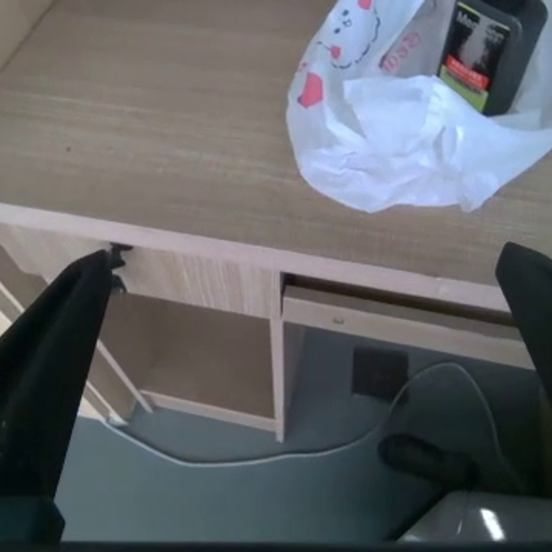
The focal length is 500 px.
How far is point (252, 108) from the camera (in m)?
0.435
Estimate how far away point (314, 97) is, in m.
0.315
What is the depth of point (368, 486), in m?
0.886
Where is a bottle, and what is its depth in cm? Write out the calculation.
Pixel: (495, 25)
Opposite edges: (448, 31), (528, 63)
Span in the image = √((528 − 448)² + (63 − 31)²) = 86 px
Physical span ≈ 6.3 cm
Distance = focal length × physical span ÷ span in the image = 500 × 6.3 ÷ 86 = 36.6 cm
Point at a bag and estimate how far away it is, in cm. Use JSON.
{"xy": [397, 145], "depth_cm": 27.6}
